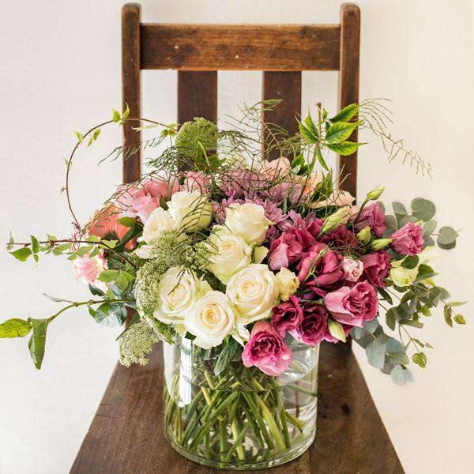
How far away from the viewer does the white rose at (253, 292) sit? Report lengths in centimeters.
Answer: Approx. 120.3 cm
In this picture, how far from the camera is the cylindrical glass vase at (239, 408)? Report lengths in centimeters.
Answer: Approx. 136.9 cm
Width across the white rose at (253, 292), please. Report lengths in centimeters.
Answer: Approx. 7.1 cm
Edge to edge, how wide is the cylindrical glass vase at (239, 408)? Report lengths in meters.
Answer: Approx. 0.201 m
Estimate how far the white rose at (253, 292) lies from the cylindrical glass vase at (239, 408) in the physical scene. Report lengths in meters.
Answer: Approx. 0.232 m
